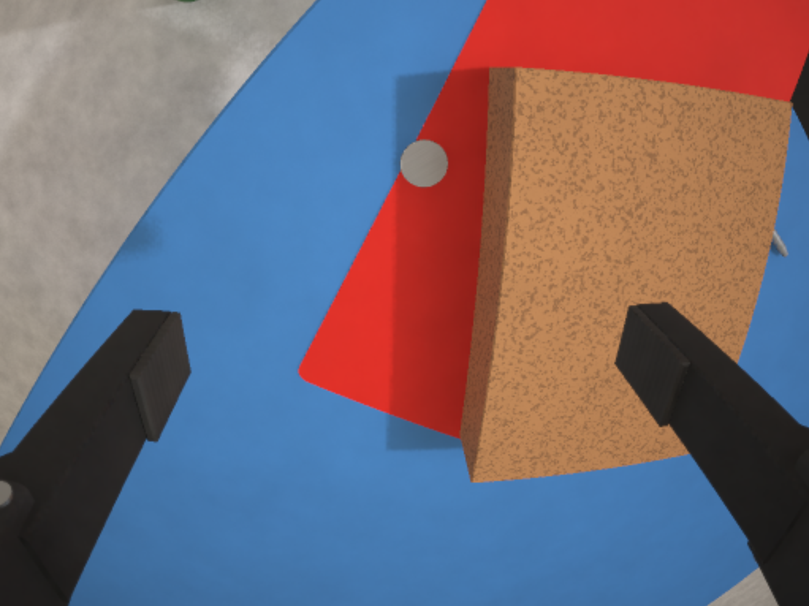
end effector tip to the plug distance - 31.0 cm
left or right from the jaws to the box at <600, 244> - right
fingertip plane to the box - 11.7 cm
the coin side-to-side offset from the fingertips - 2.1 cm to the right
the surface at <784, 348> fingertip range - 37.5 cm
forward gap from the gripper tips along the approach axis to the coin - 16.2 cm
